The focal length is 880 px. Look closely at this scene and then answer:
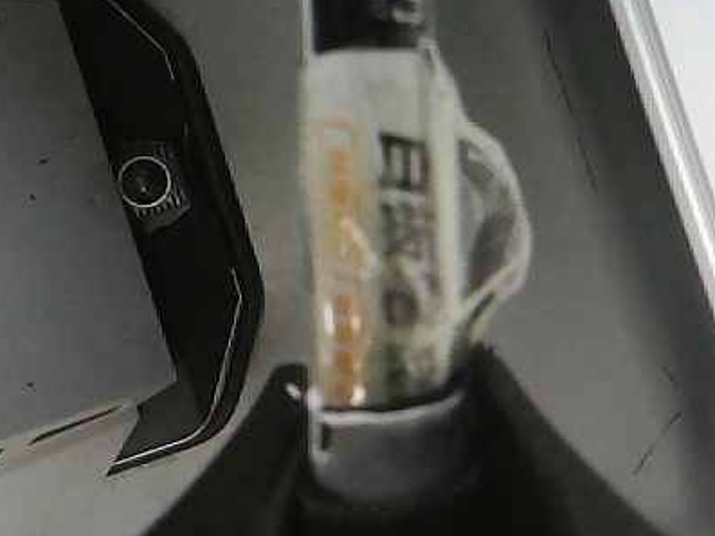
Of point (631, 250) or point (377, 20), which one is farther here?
point (631, 250)

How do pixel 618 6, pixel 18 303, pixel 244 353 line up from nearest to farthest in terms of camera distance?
pixel 618 6 → pixel 18 303 → pixel 244 353

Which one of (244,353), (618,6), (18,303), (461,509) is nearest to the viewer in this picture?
(461,509)

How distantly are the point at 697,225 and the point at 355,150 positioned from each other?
314 mm

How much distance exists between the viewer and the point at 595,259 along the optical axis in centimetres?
101.6

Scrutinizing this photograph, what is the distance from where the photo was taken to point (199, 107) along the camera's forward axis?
3.134 feet

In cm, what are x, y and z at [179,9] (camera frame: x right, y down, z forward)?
(-20.2, -29.2, 98.7)

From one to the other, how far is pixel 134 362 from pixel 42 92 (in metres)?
0.238

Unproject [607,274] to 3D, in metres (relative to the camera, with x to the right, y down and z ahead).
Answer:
(0.287, 0.007, 1.017)

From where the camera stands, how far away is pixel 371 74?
0.094 m

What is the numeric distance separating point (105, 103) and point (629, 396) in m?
0.654

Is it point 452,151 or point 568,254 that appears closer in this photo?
point 452,151

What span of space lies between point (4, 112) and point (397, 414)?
25.37 inches

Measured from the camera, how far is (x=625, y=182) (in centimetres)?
101.2

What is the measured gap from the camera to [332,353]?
99 mm

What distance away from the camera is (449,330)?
100mm

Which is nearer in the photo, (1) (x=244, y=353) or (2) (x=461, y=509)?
(2) (x=461, y=509)

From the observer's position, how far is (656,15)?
0.361 meters

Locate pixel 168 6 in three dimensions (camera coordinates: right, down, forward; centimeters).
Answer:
(-21.3, -29.5, 98.5)

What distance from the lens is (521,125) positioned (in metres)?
1.008

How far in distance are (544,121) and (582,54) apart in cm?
8.9

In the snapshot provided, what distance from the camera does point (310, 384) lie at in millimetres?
110

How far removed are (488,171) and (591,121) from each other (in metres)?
0.951
